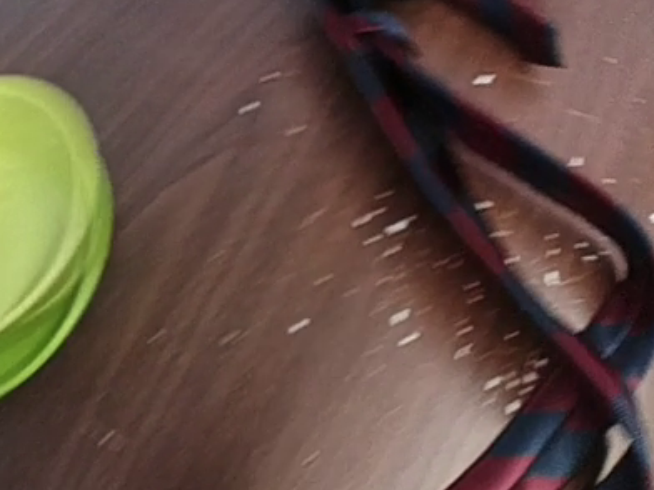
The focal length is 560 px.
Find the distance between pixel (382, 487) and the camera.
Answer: 202 millimeters.
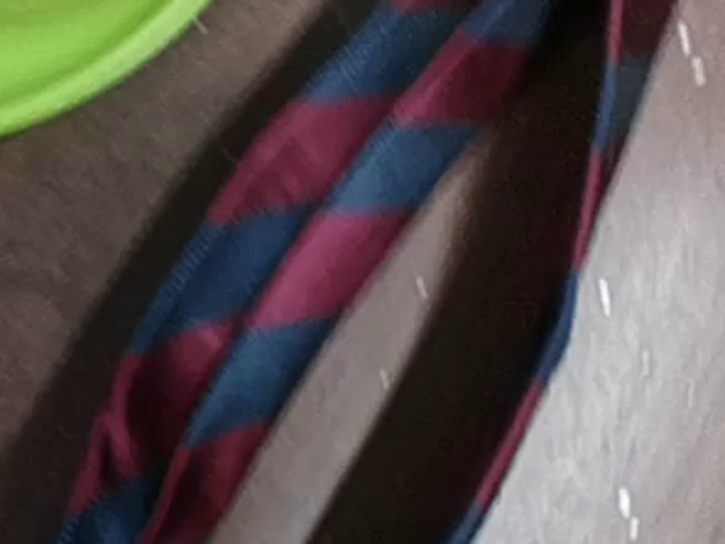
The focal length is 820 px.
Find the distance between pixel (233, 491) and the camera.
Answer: 169 millimeters.
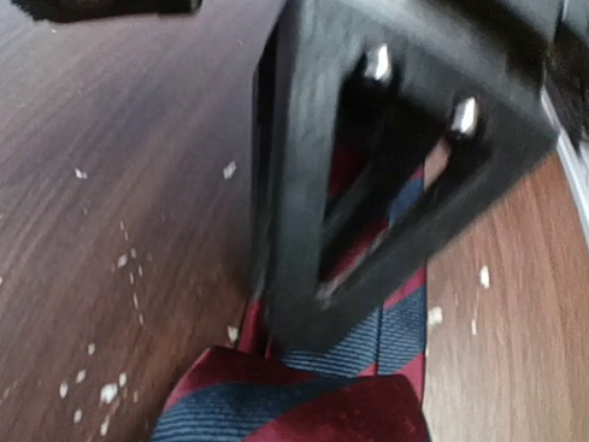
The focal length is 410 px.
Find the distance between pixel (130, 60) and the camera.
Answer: 235 millimeters.
